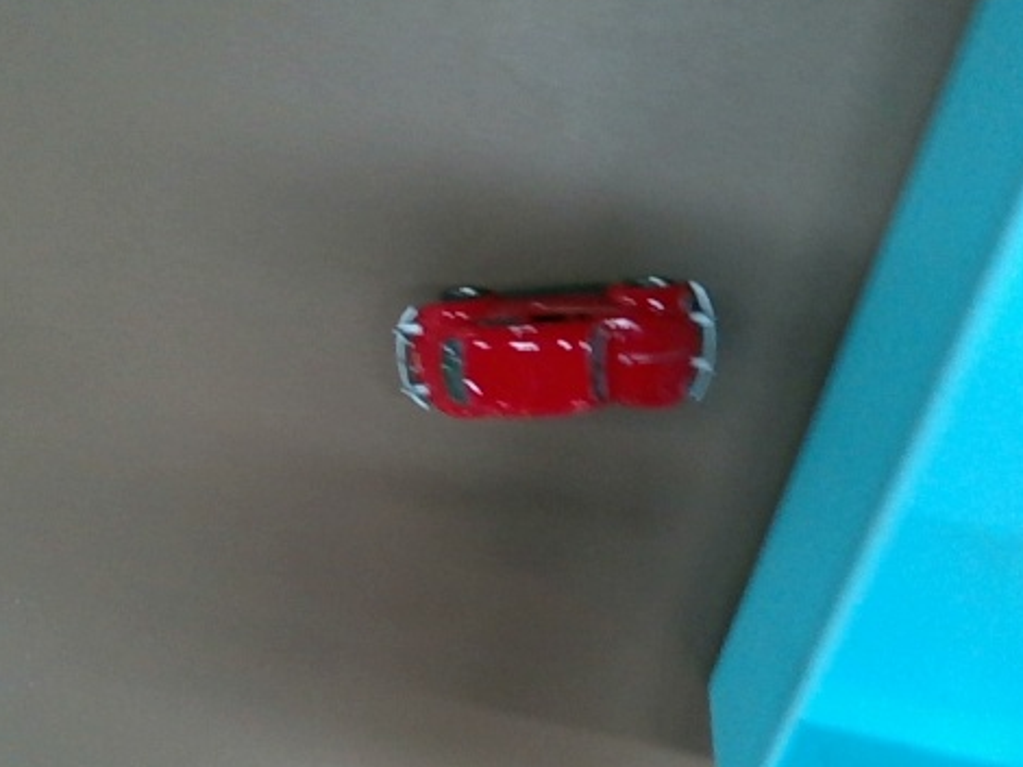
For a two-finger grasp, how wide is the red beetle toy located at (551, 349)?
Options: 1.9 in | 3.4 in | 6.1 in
1.9 in
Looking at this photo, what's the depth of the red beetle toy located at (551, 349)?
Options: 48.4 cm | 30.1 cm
30.1 cm
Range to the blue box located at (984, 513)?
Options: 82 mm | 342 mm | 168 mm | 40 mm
342 mm
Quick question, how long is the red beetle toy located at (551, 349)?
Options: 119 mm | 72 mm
119 mm
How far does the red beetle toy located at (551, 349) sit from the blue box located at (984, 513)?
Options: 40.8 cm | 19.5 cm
19.5 cm
